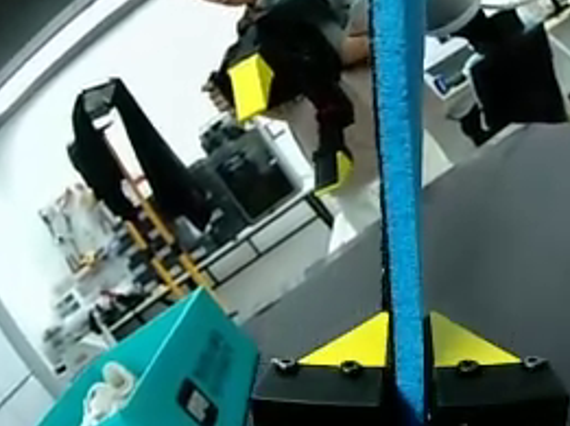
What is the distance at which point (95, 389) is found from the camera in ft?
2.032

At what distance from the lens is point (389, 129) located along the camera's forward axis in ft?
0.239

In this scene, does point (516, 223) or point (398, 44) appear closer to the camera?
point (398, 44)

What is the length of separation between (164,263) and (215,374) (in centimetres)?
229.4

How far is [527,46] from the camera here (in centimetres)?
176.7

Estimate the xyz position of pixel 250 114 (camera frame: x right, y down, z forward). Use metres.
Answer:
(-0.023, -0.061, 0.287)

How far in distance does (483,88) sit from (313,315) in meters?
1.584

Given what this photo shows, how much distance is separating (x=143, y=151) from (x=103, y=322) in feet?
4.314

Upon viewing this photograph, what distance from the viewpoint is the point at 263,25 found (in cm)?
32.2

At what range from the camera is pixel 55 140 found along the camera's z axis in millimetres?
3253

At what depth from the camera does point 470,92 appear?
2.485 meters

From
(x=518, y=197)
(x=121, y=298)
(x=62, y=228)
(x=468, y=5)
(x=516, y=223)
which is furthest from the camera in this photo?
(x=62, y=228)

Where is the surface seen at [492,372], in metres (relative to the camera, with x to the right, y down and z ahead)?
(0.038, 0.033, 0.080)

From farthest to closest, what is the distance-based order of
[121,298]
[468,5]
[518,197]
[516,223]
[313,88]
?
[121,298] > [518,197] > [516,223] > [468,5] > [313,88]

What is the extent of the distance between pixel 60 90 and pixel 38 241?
114.9 cm

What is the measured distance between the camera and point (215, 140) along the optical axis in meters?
2.799

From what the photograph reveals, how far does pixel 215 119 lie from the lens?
3013 mm

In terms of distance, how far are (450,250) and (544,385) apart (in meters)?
0.555

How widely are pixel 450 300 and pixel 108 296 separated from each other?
3.010 meters

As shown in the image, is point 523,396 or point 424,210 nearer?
point 523,396

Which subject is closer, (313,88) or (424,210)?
(313,88)

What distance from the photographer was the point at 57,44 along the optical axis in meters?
2.828

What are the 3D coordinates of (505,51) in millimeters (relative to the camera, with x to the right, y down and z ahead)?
(949, -703, 1757)
